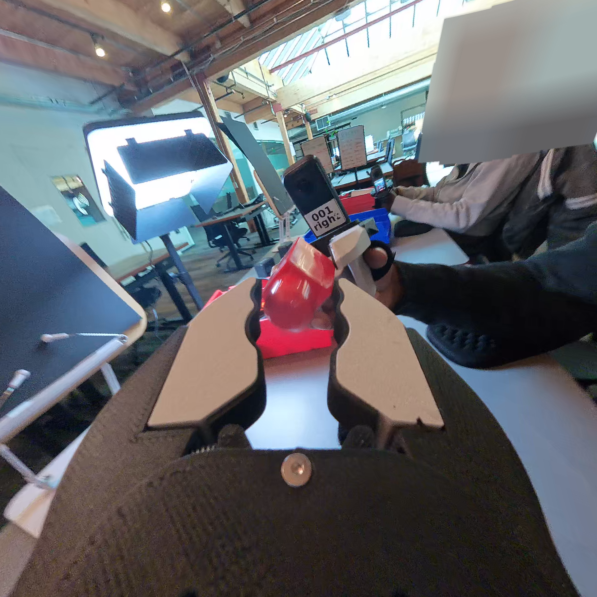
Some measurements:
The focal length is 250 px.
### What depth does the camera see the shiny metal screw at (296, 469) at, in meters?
0.052

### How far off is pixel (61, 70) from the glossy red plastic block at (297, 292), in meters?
5.895

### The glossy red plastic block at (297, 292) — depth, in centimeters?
12.7

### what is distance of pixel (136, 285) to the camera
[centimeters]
186.5

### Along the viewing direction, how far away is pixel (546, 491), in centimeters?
23.7

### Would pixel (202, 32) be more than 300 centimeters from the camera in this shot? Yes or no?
Yes.

